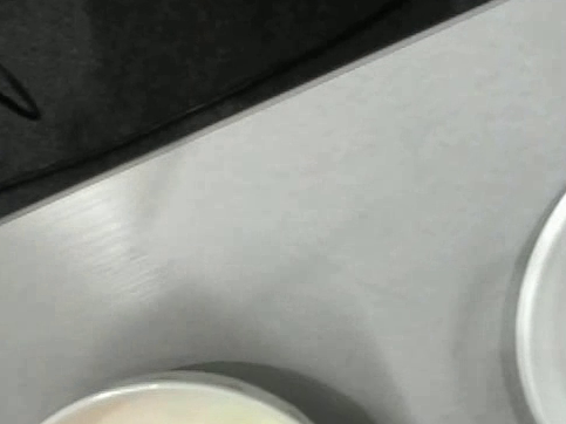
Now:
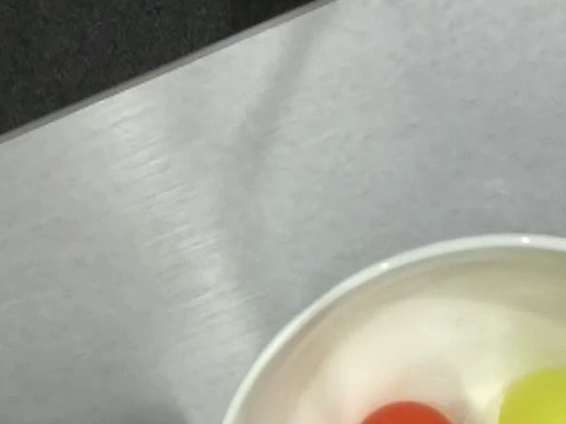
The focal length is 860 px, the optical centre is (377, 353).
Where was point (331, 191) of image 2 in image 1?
[80, 324]
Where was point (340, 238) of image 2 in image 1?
[91, 354]
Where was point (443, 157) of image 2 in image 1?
[156, 298]
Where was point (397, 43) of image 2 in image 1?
[114, 226]
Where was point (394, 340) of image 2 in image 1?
out of view
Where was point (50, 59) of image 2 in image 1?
out of view
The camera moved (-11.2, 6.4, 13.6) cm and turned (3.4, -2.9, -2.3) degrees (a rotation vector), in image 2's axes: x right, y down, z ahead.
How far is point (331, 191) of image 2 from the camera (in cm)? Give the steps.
Same point in image 1: (80, 324)
Lens distortion: small
Corrected for the turn = (80, 324) rotated by (-3.4, 2.9, 2.3) degrees = (128, 364)
Disparity in x = 128 - 331 = -203 px
Pixels from centre = 128 - 377 = -249 px
Depth = (focal length × move right - pixels from centre × move ahead) / disparity = (860 × (-11.2) - (-249) × 13.6) / (-203) = (-9632 - (-3386.4)) / (-203) = -6245.6 / (-203) = 30.8 cm
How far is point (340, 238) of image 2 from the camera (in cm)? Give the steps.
Same point in image 1: (91, 354)
Lens distortion: small
Corrected for the turn = (91, 354) rotated by (-3.4, 2.9, 2.3) degrees = (137, 394)
Disparity in x = 137 - 340 = -203 px
Pixels from centre = 137 - 377 = -240 px
Depth = (focal length × move right - pixels from centre × move ahead) / disparity = (860 × (-11.2) - (-240) × 13.6) / (-203) = (-9632 - (-3264)) / (-203) = -6368 / (-203) = 31.4 cm
